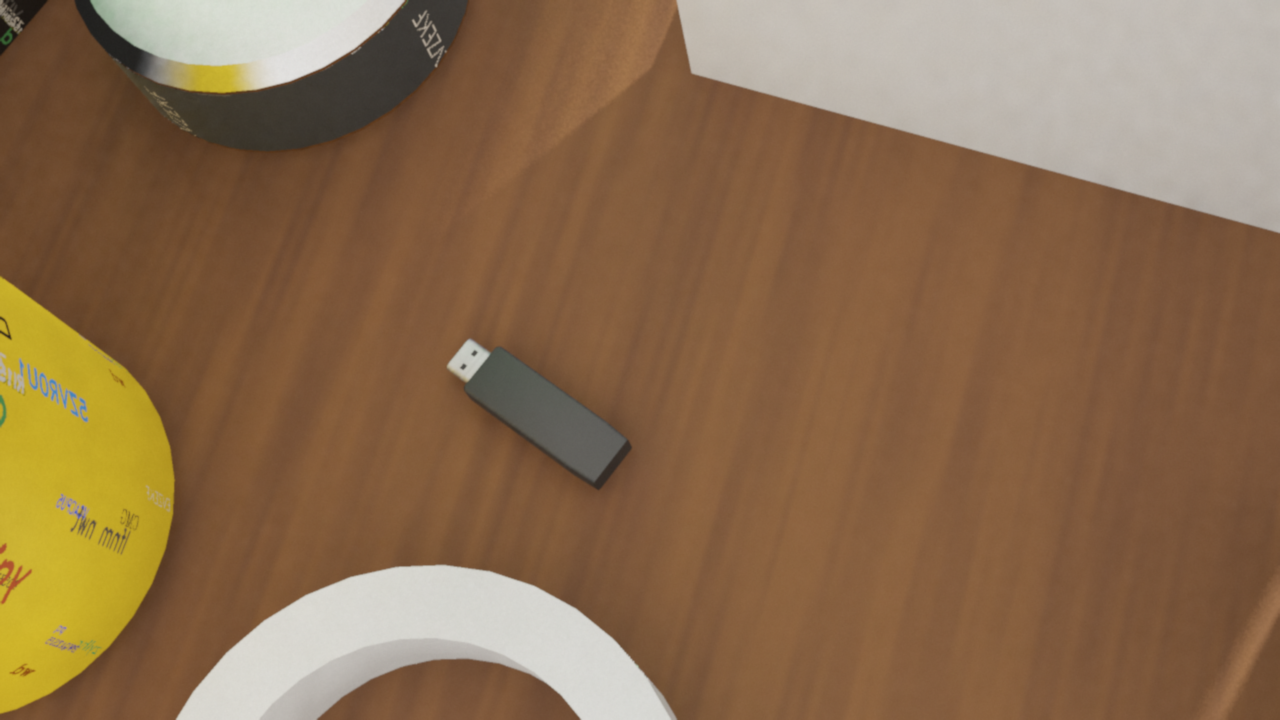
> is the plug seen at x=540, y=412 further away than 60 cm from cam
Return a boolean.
false
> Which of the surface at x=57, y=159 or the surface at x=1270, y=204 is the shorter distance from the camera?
the surface at x=1270, y=204
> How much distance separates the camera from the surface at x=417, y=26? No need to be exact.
33 cm
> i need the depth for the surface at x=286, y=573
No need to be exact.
31 cm
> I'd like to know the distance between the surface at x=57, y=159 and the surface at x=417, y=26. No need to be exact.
10 cm
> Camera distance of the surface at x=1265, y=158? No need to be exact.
28 cm
